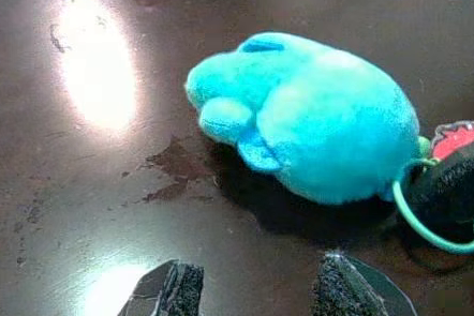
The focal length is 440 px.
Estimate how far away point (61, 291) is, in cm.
15.5
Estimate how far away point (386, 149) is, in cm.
15.9
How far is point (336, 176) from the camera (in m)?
0.162
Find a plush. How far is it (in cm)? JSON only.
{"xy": [313, 117], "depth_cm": 15.9}
